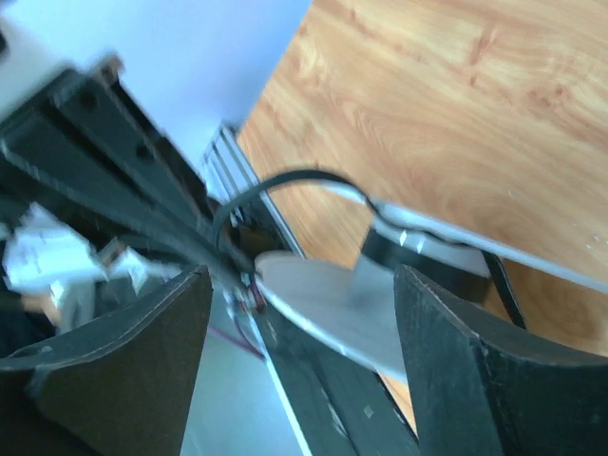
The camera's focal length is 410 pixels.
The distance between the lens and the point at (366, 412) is 15.1 inches.
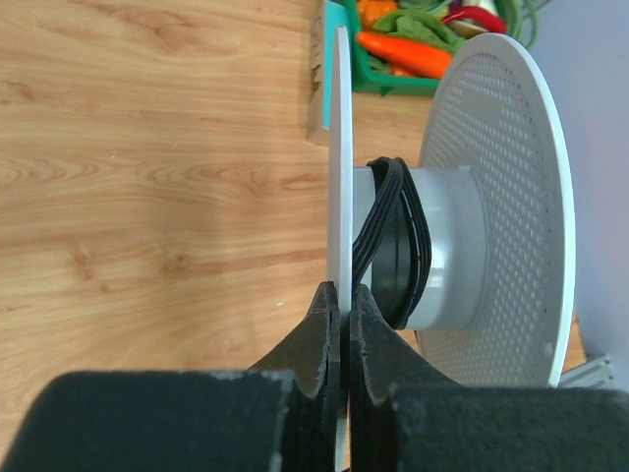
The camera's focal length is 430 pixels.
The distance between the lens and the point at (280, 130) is 22.1 inches.
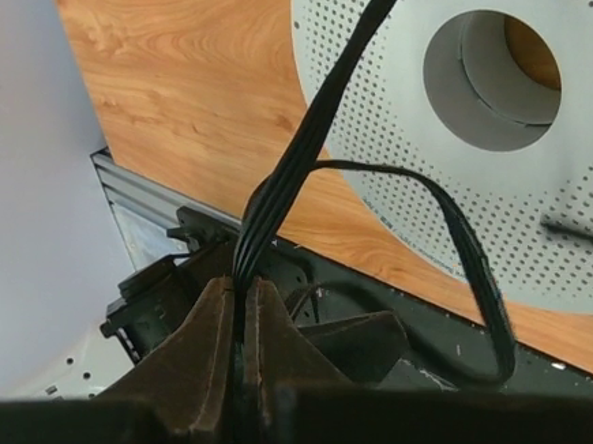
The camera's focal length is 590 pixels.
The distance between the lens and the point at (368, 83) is 10.3 inches.
